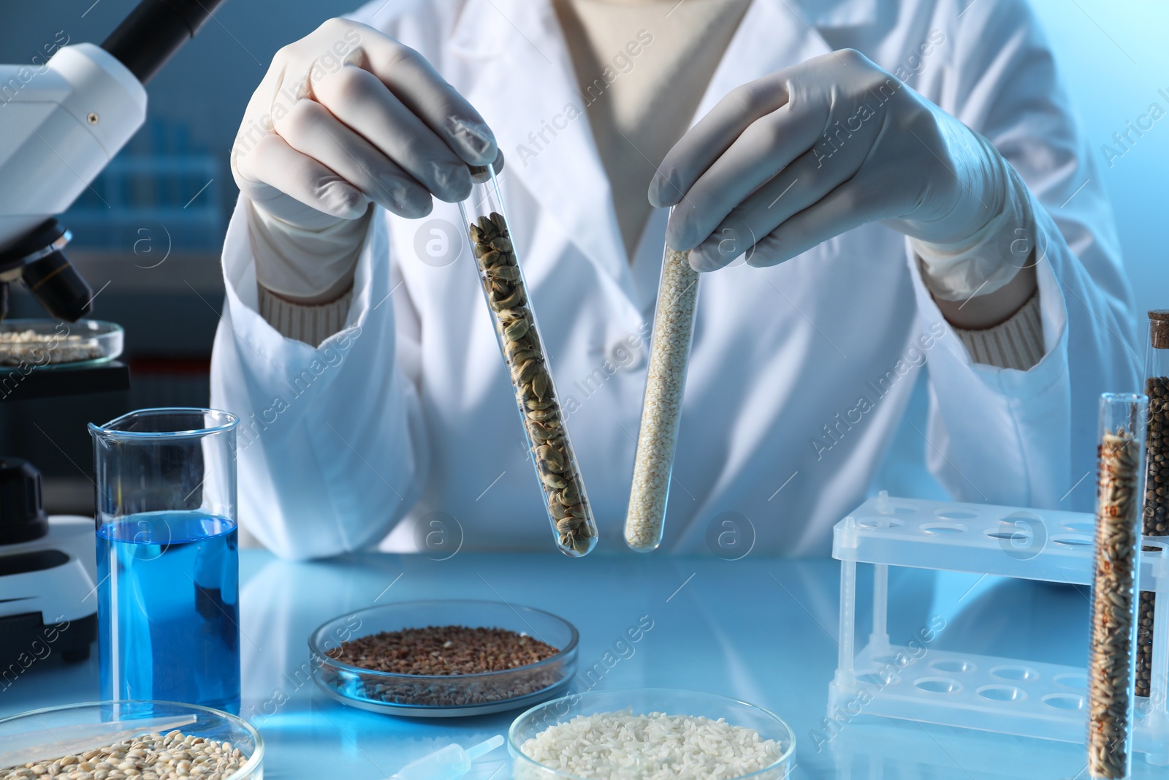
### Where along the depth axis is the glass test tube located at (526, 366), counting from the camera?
47.1 centimeters

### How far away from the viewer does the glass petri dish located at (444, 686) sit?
47.5 centimeters

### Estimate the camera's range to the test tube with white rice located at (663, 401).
49.3 centimeters

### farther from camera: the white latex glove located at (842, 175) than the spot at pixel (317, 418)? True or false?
False

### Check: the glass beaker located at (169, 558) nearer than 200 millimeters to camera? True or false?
False

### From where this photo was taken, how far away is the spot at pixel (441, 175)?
48.0 centimeters

